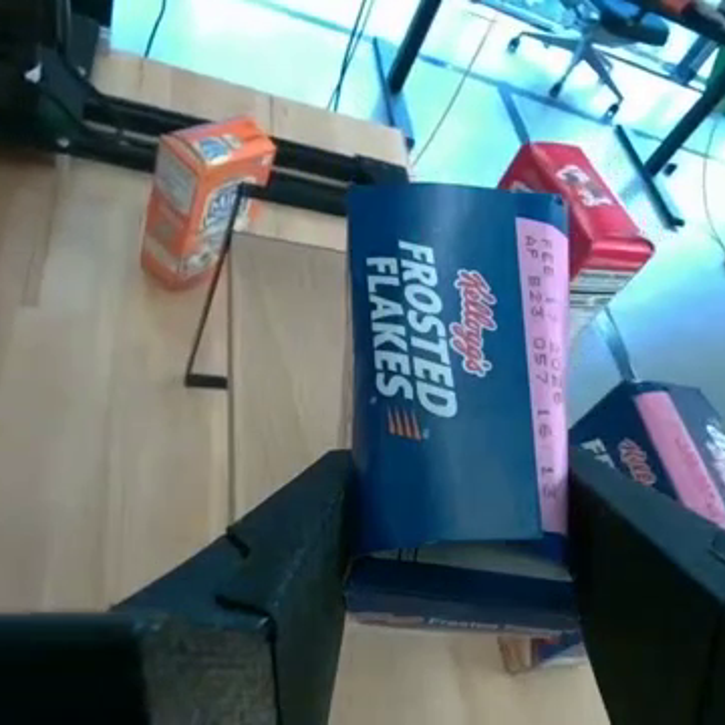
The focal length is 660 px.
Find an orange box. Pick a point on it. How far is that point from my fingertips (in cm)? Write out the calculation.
Where the fingertips would meet: at (460, 475), depth ≈ 10.9 cm
Orange box: at (216, 154), depth ≈ 44.2 cm
Ahead = object depth − fingertip depth = 44.2 − 10.9 = 33.3 cm
Right of the fingertips ≈ -13.3 cm
Down from the fingertips ≈ -16.1 cm
Distance = √(ahead² + right² + down²) = √(33.3² + (-13.3)² + (-16.1)²) = 39.3 cm
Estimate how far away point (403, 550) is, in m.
0.094
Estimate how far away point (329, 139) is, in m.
0.736
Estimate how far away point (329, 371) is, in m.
0.339
